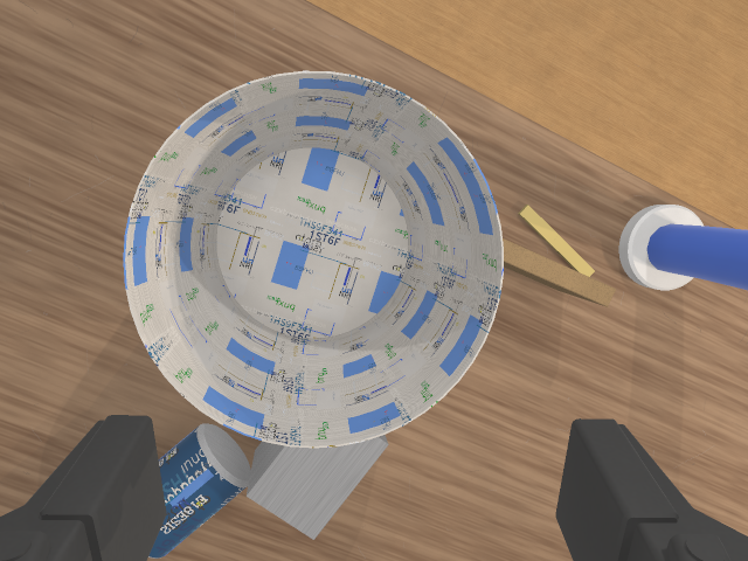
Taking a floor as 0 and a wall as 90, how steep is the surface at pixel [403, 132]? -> 85 deg.
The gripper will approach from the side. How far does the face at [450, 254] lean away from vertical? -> 7 deg.
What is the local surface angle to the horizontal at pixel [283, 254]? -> 0 deg.
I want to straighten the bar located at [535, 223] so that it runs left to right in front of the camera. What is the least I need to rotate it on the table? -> 42 deg.
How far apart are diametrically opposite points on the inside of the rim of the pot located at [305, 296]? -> 24cm.
